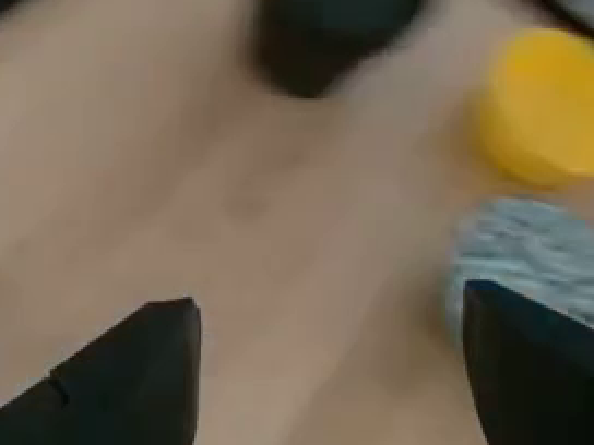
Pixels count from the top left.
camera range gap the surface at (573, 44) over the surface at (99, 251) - 12.3 centimetres
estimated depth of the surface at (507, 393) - 9.2 centimetres
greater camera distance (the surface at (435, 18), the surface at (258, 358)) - the surface at (435, 18)
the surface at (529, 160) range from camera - 49.0 centimetres
